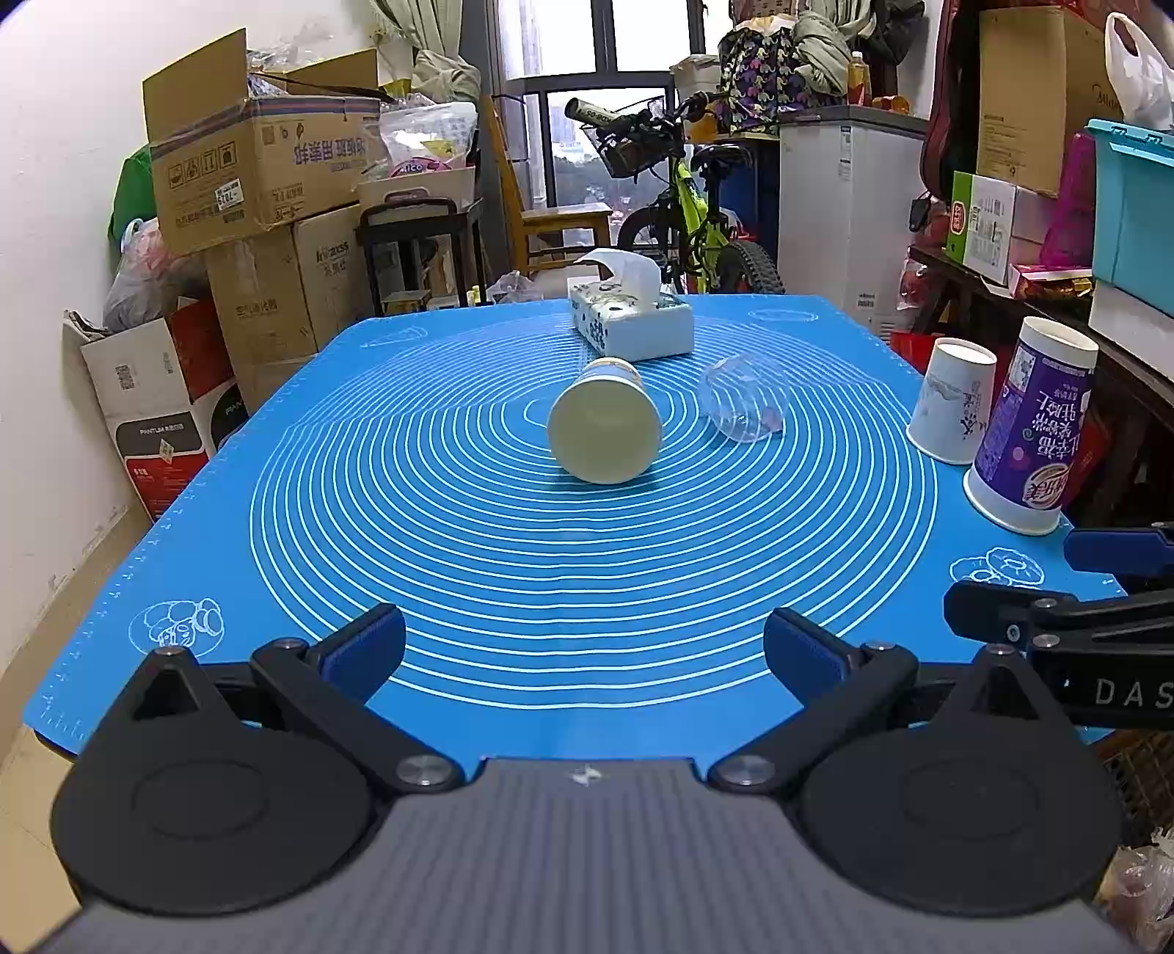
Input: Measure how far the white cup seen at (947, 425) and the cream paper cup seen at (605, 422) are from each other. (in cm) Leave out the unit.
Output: 24.7
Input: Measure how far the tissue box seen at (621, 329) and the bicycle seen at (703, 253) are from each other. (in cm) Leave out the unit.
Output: 74.1
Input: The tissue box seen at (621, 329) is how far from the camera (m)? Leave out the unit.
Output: 0.489
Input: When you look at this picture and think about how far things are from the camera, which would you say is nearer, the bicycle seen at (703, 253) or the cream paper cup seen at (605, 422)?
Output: cream paper cup
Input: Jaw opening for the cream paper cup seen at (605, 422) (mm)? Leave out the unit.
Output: 68
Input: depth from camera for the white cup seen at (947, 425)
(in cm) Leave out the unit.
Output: 33.2
